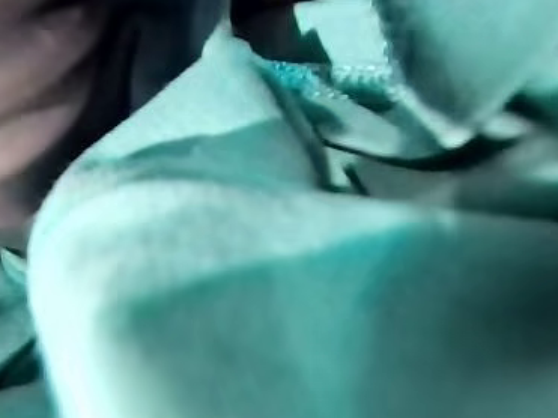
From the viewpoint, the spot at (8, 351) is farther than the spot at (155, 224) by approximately 0.023 meters.
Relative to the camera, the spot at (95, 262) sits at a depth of 0.044 meters.
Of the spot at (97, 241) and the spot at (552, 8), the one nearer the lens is the spot at (97, 241).
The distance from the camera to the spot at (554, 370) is 0.054 meters.
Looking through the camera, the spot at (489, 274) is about 0.058 meters away.
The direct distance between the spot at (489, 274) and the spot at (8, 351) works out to 0.069 meters.
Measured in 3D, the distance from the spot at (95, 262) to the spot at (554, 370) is 0.048 meters.
